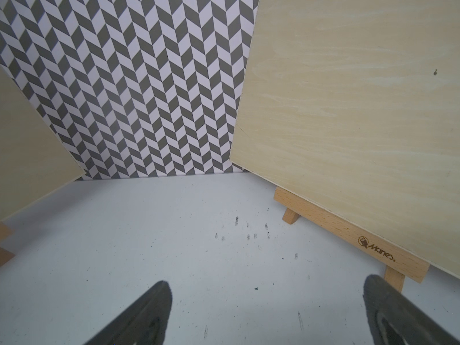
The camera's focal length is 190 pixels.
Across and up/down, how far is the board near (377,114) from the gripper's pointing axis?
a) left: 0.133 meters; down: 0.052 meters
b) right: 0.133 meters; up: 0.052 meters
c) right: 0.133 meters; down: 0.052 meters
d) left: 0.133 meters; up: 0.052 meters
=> b
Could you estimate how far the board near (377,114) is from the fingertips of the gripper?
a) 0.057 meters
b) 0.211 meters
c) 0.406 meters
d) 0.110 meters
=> b
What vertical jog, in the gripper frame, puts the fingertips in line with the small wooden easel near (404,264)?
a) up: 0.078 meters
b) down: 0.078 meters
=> b
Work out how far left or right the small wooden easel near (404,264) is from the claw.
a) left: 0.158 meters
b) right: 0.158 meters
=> b
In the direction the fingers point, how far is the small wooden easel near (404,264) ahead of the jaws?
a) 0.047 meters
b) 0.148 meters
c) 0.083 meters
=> c
